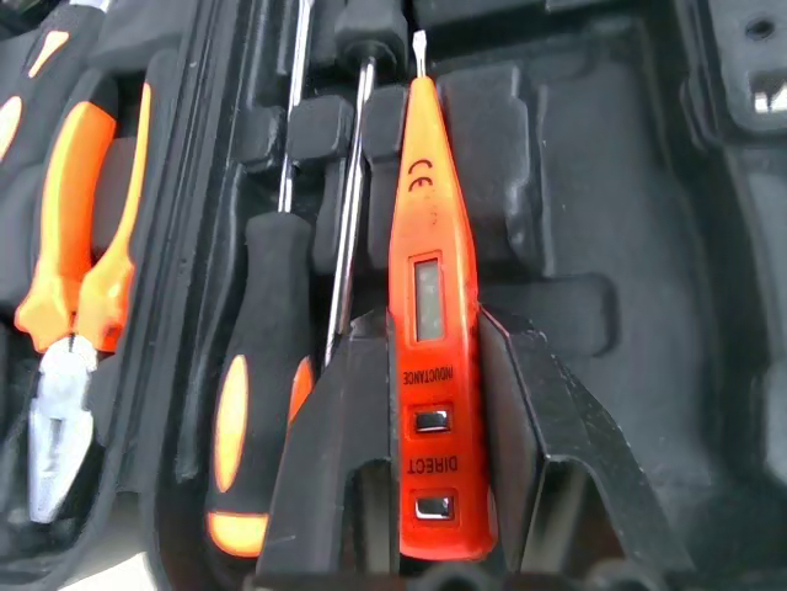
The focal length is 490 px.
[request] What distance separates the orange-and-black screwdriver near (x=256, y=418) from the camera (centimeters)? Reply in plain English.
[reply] Relative to the camera, the orange-and-black screwdriver near (x=256, y=418) sits at a depth of 11.0 cm.
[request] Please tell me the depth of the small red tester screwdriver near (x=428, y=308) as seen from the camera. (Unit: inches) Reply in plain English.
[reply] The small red tester screwdriver near (x=428, y=308) is at a depth of 3.7 in.
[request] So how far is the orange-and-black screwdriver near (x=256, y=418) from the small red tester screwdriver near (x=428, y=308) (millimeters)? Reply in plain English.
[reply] In the real scene, the orange-and-black screwdriver near (x=256, y=418) and the small red tester screwdriver near (x=428, y=308) are separated by 48 mm, point to point.
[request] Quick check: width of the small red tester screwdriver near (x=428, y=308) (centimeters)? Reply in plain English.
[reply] For the small red tester screwdriver near (x=428, y=308), the width is 1.8 cm.
